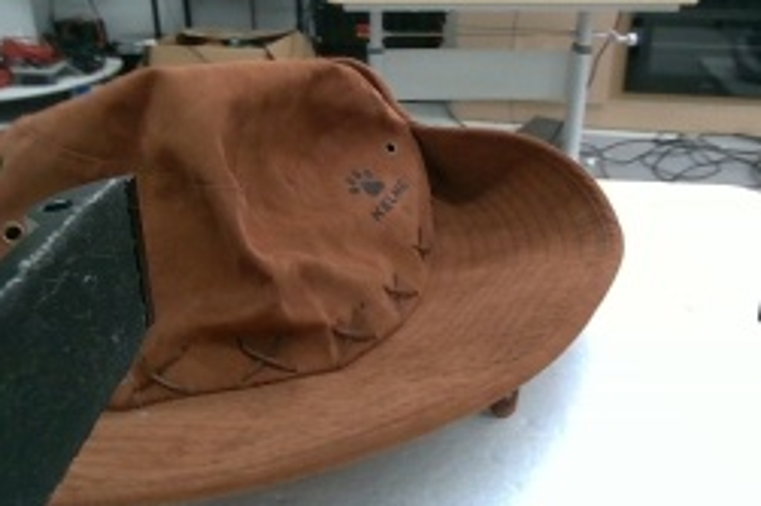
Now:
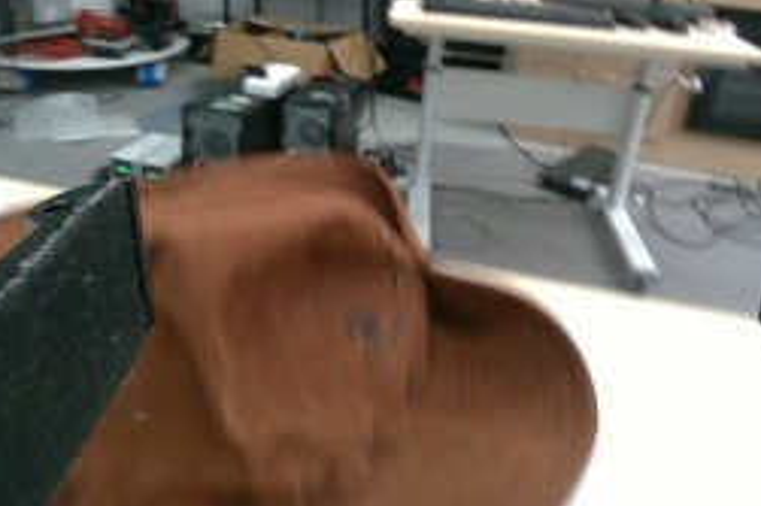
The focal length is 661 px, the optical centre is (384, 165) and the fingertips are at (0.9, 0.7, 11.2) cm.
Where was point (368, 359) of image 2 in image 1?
[376, 215]
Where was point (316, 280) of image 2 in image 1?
[313, 142]
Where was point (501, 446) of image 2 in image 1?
[526, 275]
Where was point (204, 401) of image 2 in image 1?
[220, 231]
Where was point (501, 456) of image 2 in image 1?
[528, 282]
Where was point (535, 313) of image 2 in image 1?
[537, 152]
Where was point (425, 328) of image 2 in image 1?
[427, 188]
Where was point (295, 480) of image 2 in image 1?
[323, 312]
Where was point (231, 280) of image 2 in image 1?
[232, 112]
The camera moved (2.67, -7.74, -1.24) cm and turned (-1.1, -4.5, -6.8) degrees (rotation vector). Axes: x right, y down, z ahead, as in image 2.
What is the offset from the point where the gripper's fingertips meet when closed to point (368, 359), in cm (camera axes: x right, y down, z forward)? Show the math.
In image 1: (376, 215)
Lens distortion: small
Without the rotation = (376, 215) rotated by (1.1, 4.5, 6.8) degrees = (423, 204)
Disparity in y = 204 - 359 = -155 px
Pixels from centre = 204 - 165 = 39 px
Depth = (focal length × move down - pixels from centre × move ahead) / disparity = (661 × (-7.74) - 39 × (-1.24)) / (-155) = (-5116.14 - (-48.36)) / (-155) = -5067.78 / (-155) = 32.7 cm
Right of the camera = (x - centre x) × depth / focal length = (368 - 384) × 32.7 / 661 = -0.8 cm
Down from the camera = (y - centre y) × depth / focal length = (359 - 165) × 32.7 / 661 = 9.6 cm
From the fingertips = (right, down, depth) - fingertips = (-0.8, 9.6, 32.7) - (0.9, 0.7, 11.2) = (-1.7, 8.9, 21.5) cm
Would closing now pinch that exact spot? no
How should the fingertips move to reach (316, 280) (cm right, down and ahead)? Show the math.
In image 1: (313, 142)
Lens distortion: small
Without the rotation = (313, 142) rotated by (1.1, 4.5, 6.8) degrees = (369, 124)
Disparity in y = 124 - 280 = -156 px
Pixels from centre = 124 - 165 = -41 px
Depth = (focal length × move down - pixels from centre × move ahead) / disparity = (661 × (-7.74) - (-41) × (-1.24)) / (-156) = (-5116.14 - 50.84) / (-156) = -5166.98 / (-156) = 33.1 cm
Right of the camera = (x - centre x) × depth / focal length = (316 - 384) × 33.1 / 661 = -3.4 cm
Down from the camera = (y - centre y) × depth / focal length = (280 - 165) × 33.1 / 661 = 5.8 cm
From the fingertips = (right, down, depth) - fingertips = (-3.4, 5.8, 33.1) - (0.9, 0.7, 11.2) = (-4.3, 5.1, 21.9) cm
Would closing now pinch that exact spot? no
